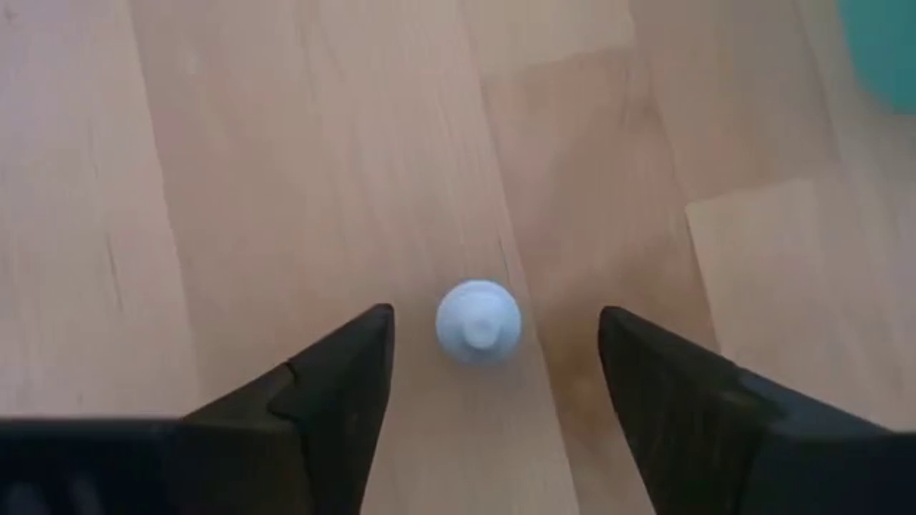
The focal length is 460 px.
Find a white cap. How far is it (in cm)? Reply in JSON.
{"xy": [477, 322], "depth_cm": 8.8}
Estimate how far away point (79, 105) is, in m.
0.130
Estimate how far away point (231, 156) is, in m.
0.129
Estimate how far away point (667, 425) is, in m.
0.079
